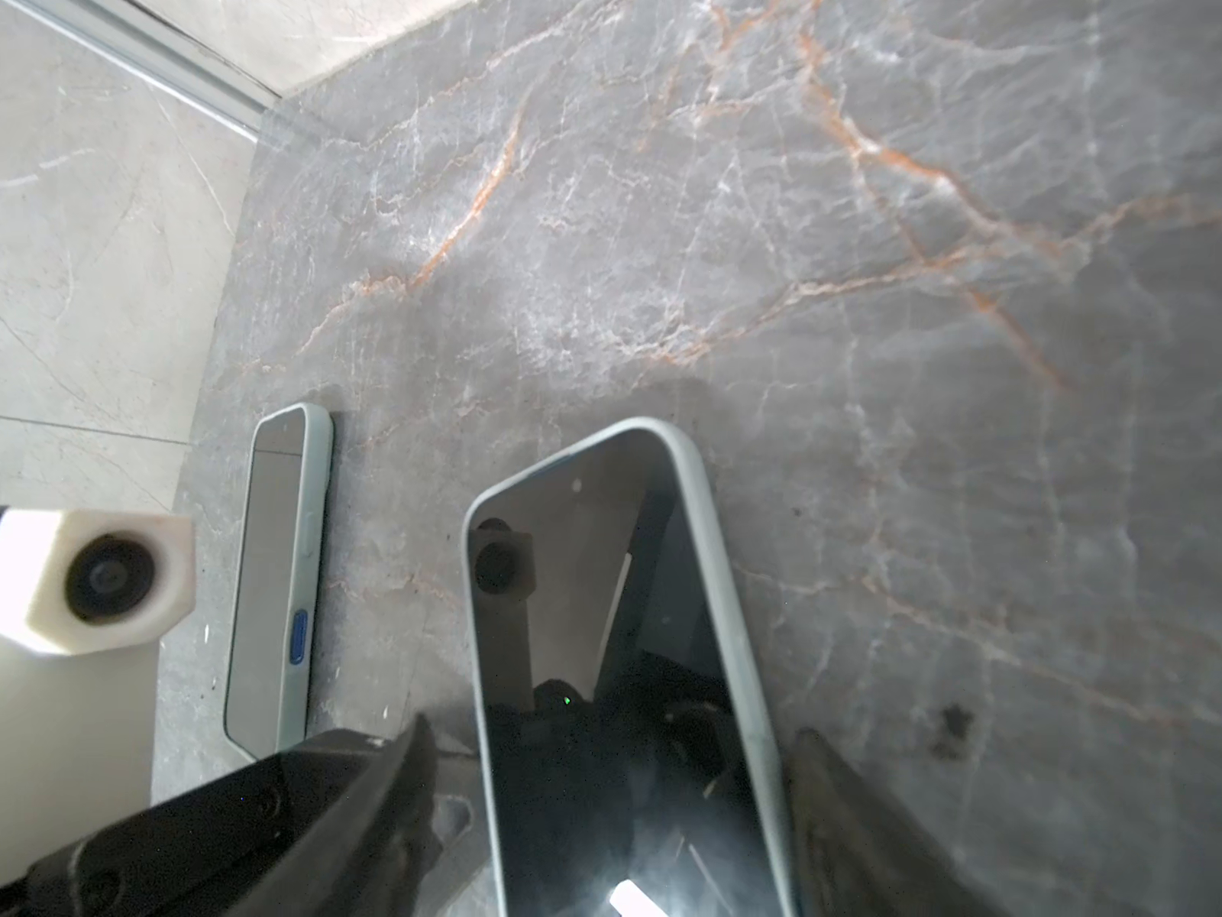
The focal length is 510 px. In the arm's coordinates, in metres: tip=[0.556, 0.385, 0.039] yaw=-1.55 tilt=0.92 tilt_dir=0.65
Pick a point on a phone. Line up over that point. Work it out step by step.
Phone: at (635, 791)
Spot straight below the gripper: (640, 738)
Offset right in the image ≈ -0.002 m
Offset up in the image ≈ -0.009 m
Image right, in the arm's axes = (cos(yaw), sin(yaw)) = (cos(-1.55), sin(-1.55)) = (0.021, -1.000)
Image up, in the arm's axes = (-sin(yaw), cos(yaw)) = (1.000, 0.021)
Move = offset right × image right + offset up × image up = -0.002 × (0.021, -1.000) + (-0.009) × (1.000, 0.021) = (-0.009, 0.002) m
New position = tip + move = (0.556, 0.385) + (-0.009, 0.002) = (0.547, 0.387) m
Length of the move = √((-0.009)² + 0.002²) = 0.009 m
Lined up already (within 0.02 m)? 0.009 < 0.02, so yes
